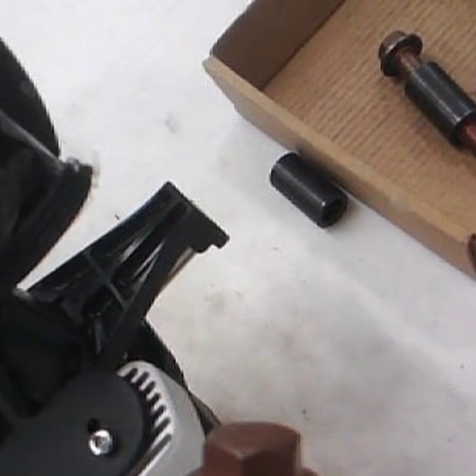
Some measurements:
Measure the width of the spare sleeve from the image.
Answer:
19 mm.
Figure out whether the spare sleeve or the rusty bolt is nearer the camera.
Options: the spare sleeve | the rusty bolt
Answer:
the rusty bolt
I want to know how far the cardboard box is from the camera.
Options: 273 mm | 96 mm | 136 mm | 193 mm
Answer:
273 mm
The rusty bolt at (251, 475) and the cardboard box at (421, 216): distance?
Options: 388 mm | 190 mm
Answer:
190 mm
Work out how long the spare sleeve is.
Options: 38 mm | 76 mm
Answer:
38 mm
